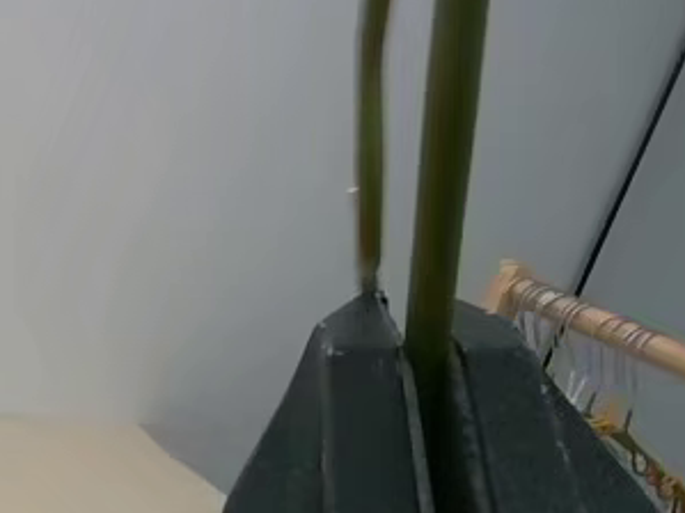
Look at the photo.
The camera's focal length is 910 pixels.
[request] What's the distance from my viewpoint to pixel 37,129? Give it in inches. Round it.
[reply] 27 inches
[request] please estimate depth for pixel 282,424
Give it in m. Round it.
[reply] 0.07 meters
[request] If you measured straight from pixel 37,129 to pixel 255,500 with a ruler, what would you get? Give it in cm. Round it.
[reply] 67 centimeters
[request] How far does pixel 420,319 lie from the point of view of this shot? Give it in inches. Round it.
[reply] 3 inches
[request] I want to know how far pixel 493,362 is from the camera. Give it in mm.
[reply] 75 millimeters
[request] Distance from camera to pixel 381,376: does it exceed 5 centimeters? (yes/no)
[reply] yes
